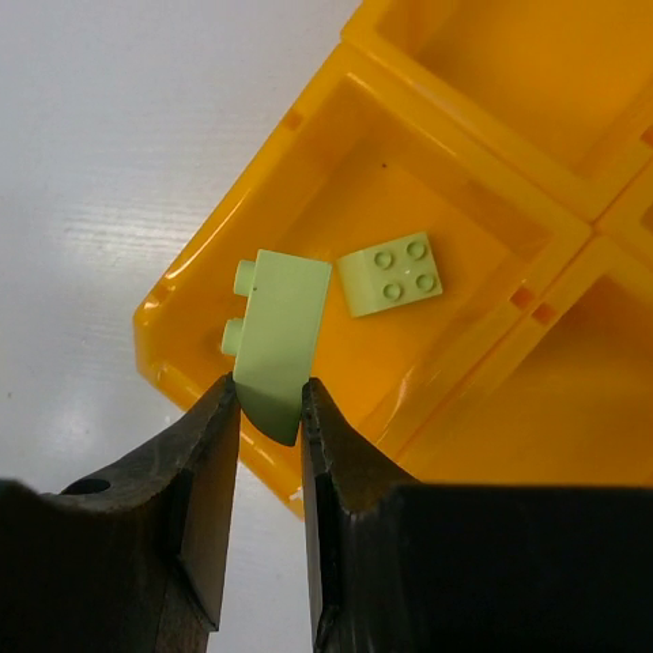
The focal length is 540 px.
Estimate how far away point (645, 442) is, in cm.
25.3
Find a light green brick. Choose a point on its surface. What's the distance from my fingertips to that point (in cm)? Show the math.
Where the fingertips would meet: at (270, 390), depth ≈ 14.9 cm
Light green brick: at (389, 275), depth ≈ 25.7 cm
Forward = object depth − fingertip depth = 25.7 − 14.9 = 10.8 cm
Right of the fingertips ≈ 5.3 cm
Down from the fingertips ≈ -4.2 cm
Distance = √(forward² + right² + down²) = √(10.8² + 5.3² + (-4.2)²) = 12.7 cm
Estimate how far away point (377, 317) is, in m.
0.277
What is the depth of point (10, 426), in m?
0.332
